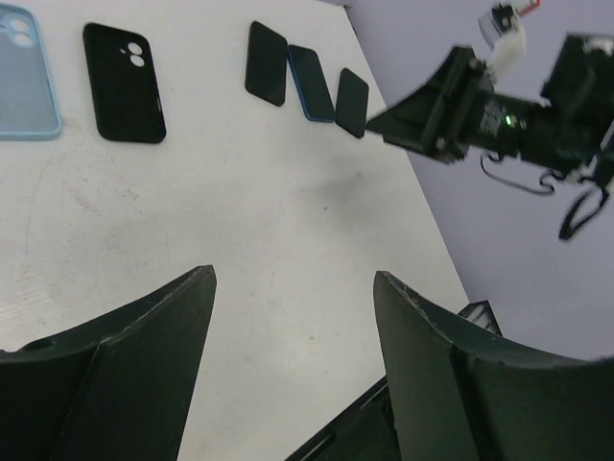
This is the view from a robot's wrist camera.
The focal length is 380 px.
**Is the breadth of the phone case at (x=118, y=55) smaller than 10 cm? Answer in JSON.**
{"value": true}

